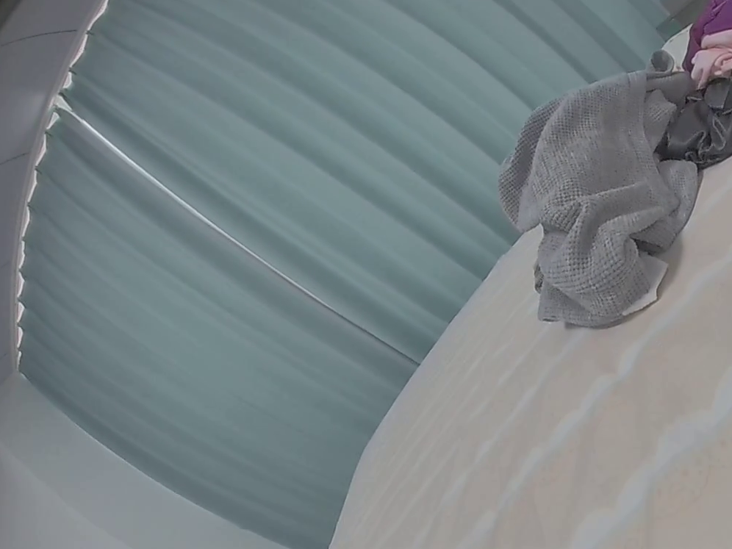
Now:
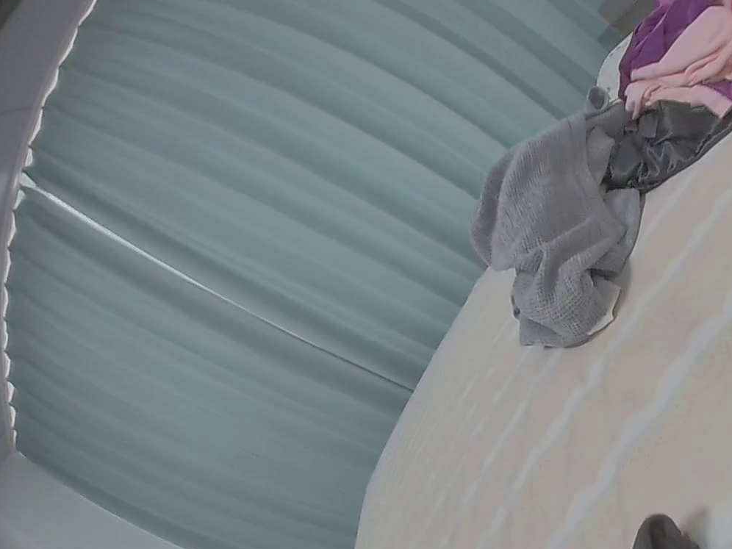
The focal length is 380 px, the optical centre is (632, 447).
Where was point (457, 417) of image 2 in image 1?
[458, 395]
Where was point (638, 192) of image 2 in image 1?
[696, 166]
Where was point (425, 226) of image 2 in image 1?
[456, 196]
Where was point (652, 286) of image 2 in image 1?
[711, 265]
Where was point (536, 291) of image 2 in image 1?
[567, 252]
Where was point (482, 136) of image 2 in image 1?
[526, 110]
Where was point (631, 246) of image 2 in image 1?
[684, 221]
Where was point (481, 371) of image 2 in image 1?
[491, 348]
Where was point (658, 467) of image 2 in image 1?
[710, 501]
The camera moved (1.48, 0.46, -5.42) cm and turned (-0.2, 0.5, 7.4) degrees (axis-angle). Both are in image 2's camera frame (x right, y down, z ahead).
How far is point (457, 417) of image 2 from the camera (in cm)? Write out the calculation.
In image 1: (458, 395)
Lens distortion: too large to triangulate
Depth ≈ 51.3 cm
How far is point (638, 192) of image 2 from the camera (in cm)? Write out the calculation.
In image 1: (696, 166)
Lens distortion: too large to triangulate
Depth ≈ 33.0 cm
